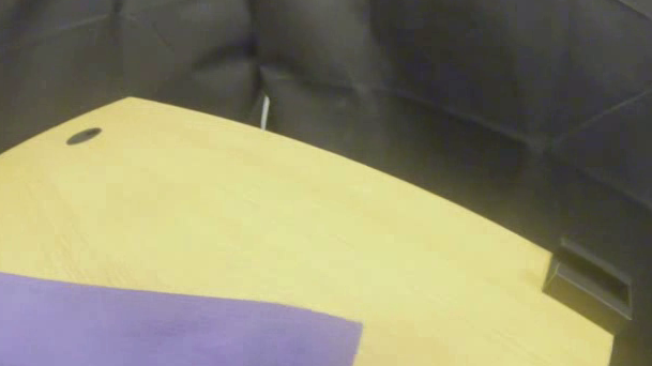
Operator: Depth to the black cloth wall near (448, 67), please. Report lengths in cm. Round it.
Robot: Approx. 46 cm.
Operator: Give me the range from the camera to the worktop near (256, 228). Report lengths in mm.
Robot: Approx. 210 mm.
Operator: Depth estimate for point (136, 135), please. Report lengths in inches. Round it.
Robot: Approx. 14 in.
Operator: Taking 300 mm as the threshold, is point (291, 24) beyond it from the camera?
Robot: Yep.
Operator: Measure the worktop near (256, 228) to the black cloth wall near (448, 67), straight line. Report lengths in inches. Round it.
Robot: Approx. 16 in.
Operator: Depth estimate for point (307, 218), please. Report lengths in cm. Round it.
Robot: Approx. 22 cm.
